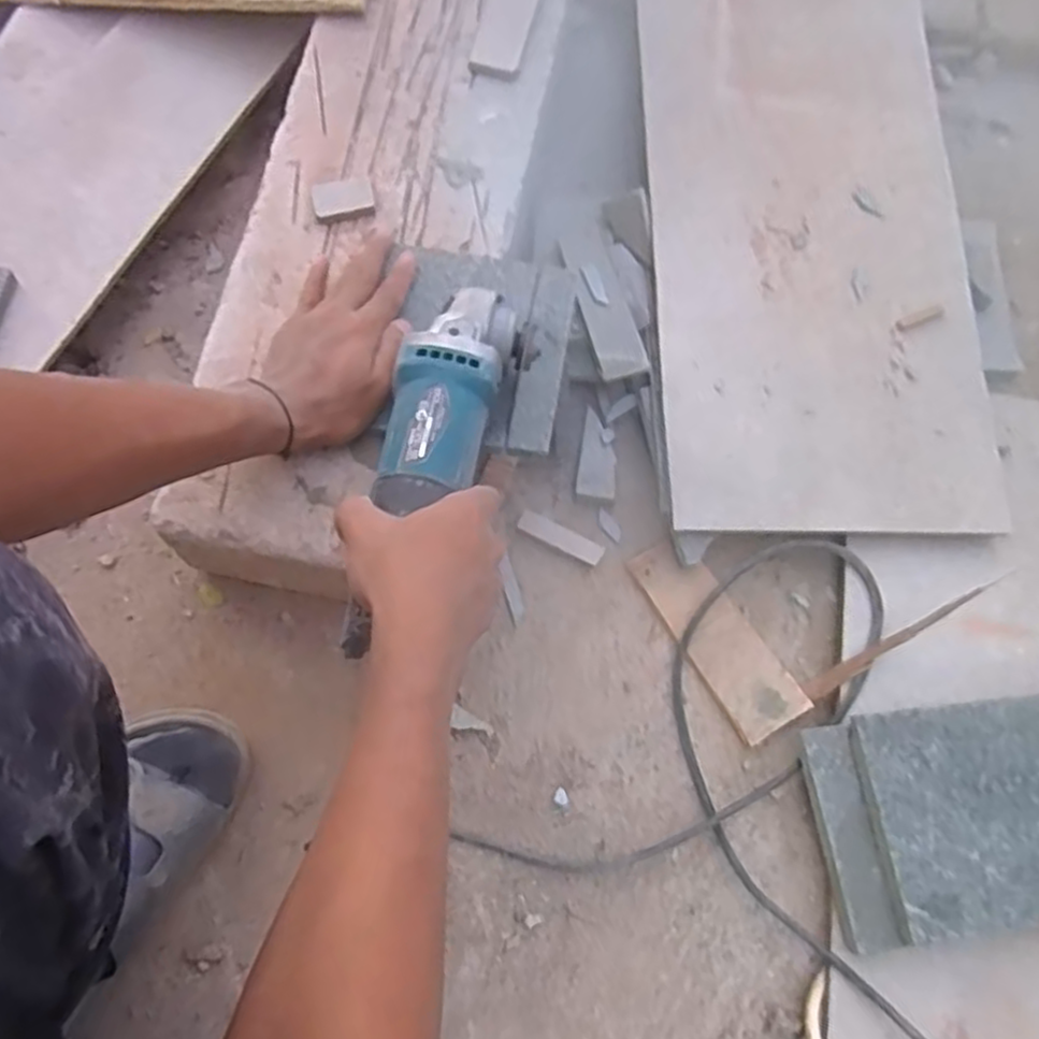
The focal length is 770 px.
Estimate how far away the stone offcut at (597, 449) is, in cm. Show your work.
Edges: (591, 406), (578, 496)
True size: about 7.5 cm
Size in pixels = sqrt((591 - 578)^2 + (496 - 406)^2) = 91 px
Depth = focal length * true size / size in pixels = 770 * 7.5 / 91 = 63.5 cm
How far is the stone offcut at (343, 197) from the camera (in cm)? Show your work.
Edges: (311, 205), (374, 192)
True size: about 4.8 cm
Size in pixels = sqrt((374 - 311)^2 + (205 - 192)^2) = 64 px
Depth = focal length * true size / size in pixels = 770 * 4.8 / 64 = 57.8 cm
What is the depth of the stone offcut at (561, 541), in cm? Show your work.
Edges: (518, 517), (601, 560)
True size: about 7.5 cm
Size in pixels = sqrt((601 - 518)^2 + (560 - 517)^2) = 93 px
Depth = focal length * true size / size in pixels = 770 * 7.5 / 93 = 62.1 cm
